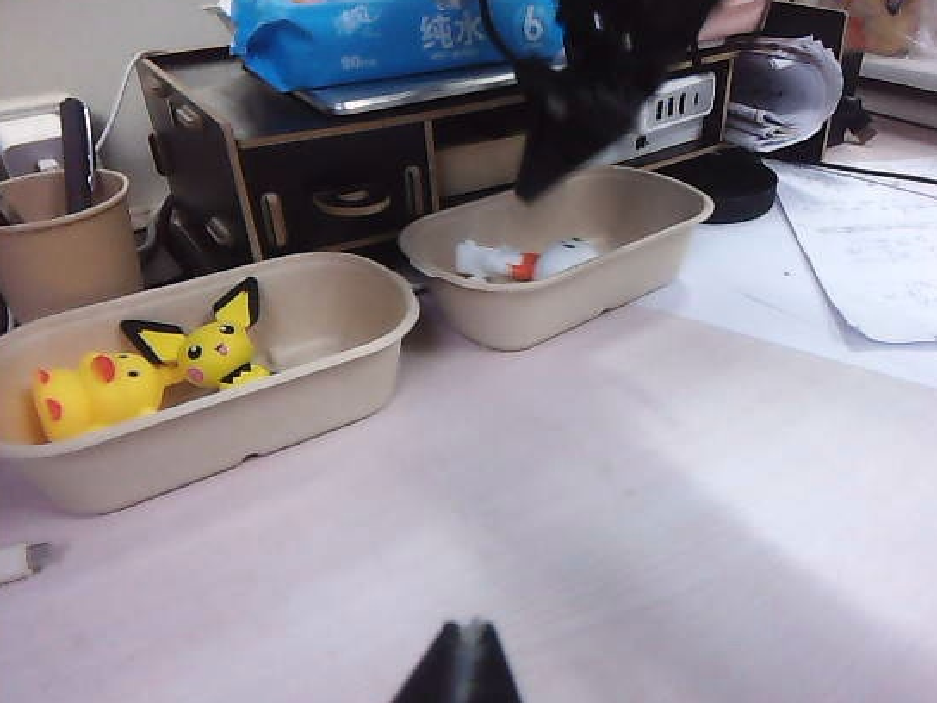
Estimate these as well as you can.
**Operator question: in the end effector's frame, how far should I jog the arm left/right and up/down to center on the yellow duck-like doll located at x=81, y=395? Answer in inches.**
It's 7.5 inches left and 4.1 inches down in the gripper's frame.

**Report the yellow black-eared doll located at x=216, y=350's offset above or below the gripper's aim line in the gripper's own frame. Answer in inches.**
The gripper should go 3.9 inches down.

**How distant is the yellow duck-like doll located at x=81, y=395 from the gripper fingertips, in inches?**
About 12.0 inches straight-line.

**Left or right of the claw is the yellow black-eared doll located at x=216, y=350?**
left

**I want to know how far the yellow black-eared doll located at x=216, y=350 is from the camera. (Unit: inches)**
Roughly 14.0 inches.

